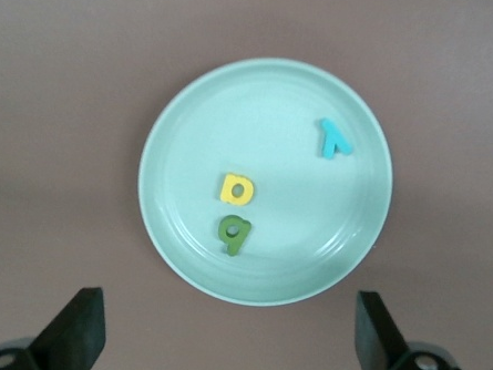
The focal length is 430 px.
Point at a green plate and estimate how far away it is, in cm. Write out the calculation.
Pixel: (259, 114)
Opposite edges: (175, 271), (354, 92)
Size in pixels = sqrt((354 - 175)^2 + (271 - 92)^2) = 253 px
True size ≈ 20.2 cm
Distance from the camera = focal length * true size / size in pixels = 430 * 20.2 / 253 = 34.3 cm
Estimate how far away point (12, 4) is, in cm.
32.4
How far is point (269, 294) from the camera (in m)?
0.362
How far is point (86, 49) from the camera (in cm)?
33.3
